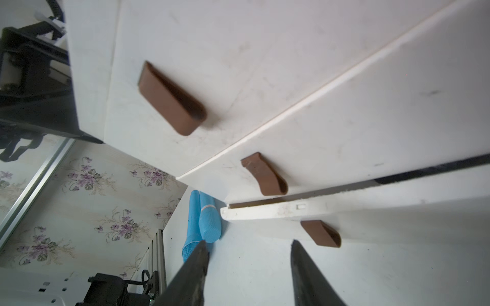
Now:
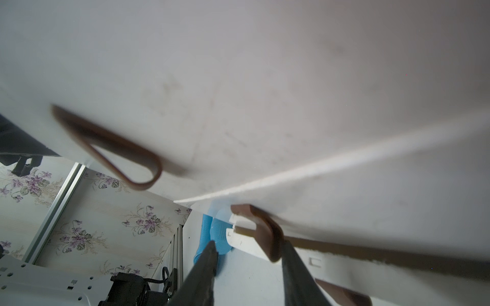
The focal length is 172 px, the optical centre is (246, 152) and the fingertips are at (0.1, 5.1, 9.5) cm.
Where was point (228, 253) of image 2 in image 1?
[216, 241]
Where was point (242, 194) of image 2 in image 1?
[257, 138]
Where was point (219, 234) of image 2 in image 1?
[208, 222]
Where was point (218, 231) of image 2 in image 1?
[207, 220]
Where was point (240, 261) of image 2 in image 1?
[229, 246]
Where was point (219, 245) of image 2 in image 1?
[208, 234]
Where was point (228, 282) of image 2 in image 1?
[218, 267]
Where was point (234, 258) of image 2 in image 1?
[223, 244]
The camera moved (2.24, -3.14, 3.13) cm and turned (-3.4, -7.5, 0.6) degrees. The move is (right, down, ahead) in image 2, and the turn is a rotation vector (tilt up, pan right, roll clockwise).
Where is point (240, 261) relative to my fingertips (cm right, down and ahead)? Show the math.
Match in image 1: (229, 246)
Lens distortion: small
With the camera's turn undone = (229, 246) rotated by (3.4, 7.5, -0.6) degrees = (253, 233)
Parallax in y = 233 - 261 = -28 px
Pixels from centre = 233 - 152 = 81 px
Depth = (focal length * move down - pixels from centre * move ahead) / parallax = (172 * (-3.14) - 81 * 3.13) / (-28) = (-540.08 - 253.53) / (-28) = -793.61 / (-28) = 28.3 cm
Right of the camera ~ -1.1 cm
Down from the camera ~ 16.8 cm
From the fingertips = (right, down, depth) - fingertips = (-1.1, 16.8, 28.3) - (0.1, 5.1, 9.5) = (-1.2, 11.7, 18.8) cm
Between the fingers? no
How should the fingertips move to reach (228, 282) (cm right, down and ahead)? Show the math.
Match in image 1: (218, 267)
Lens distortion: small
With the camera's turn undone = (218, 267) rotated by (3.4, 7.5, -0.6) degrees = (242, 252)
Parallax in y = 252 - 282 = -30 px
Pixels from centre = 252 - 152 = 100 px
Depth = (focal length * move down - pixels from centre * move ahead) / parallax = (172 * (-3.14) - 100 * 3.13) / (-30) = (-540.08 - 313) / (-30) = -853.08 / (-30) = 28.4 cm
Right of the camera ~ -3.0 cm
Down from the camera ~ 20.2 cm
From the fingertips = (right, down, depth) - fingertips = (-3.0, 20.2, 28.4) - (0.1, 5.1, 9.5) = (-3.1, 15.1, 18.9) cm
Between the fingers? no
